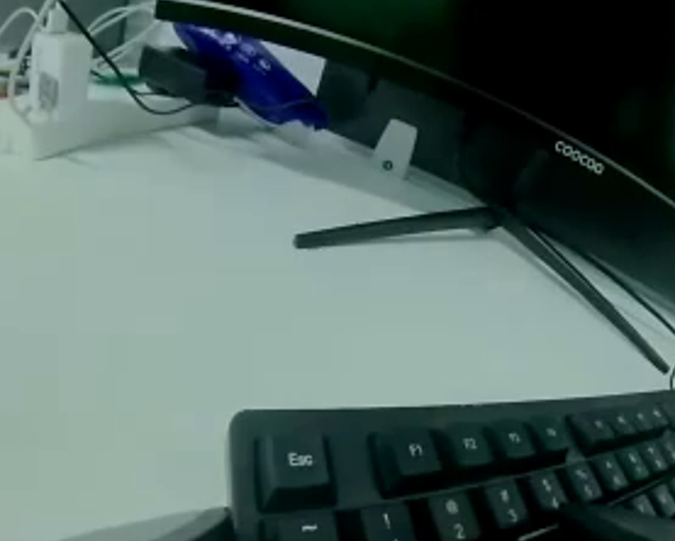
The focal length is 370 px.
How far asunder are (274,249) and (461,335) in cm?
12.7

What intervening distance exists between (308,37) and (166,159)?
15.5cm

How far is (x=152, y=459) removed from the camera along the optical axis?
11.6 centimetres

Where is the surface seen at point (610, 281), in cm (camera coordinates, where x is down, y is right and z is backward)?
(0.3, 31.6, -35.9)

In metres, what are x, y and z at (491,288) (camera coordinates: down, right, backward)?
(0.012, 0.115, -0.262)

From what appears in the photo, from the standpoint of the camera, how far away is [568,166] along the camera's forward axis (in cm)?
23.3

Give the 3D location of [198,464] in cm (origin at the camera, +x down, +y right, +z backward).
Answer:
(6.7, -5.2, -11.9)

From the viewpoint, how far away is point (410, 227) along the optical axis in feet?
0.942

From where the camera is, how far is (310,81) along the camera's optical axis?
41.5cm

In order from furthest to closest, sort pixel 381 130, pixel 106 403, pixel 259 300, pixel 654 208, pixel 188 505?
1. pixel 381 130
2. pixel 654 208
3. pixel 259 300
4. pixel 106 403
5. pixel 188 505

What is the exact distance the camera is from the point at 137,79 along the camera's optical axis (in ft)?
1.169

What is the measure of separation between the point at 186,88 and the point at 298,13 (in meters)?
0.156

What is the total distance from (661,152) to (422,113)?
0.236 meters

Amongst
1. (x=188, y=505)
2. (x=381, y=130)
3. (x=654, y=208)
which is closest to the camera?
(x=188, y=505)

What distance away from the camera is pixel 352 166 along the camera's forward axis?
1.300ft

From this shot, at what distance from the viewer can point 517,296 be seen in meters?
0.263

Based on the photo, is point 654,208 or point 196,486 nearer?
point 196,486

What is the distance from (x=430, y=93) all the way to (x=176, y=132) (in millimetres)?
252

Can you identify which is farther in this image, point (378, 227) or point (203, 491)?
point (378, 227)

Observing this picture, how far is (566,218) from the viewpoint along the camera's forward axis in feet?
1.243

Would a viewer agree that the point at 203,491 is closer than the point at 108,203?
Yes

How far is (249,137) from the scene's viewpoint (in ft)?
1.280

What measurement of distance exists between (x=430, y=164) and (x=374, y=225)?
7.13 inches
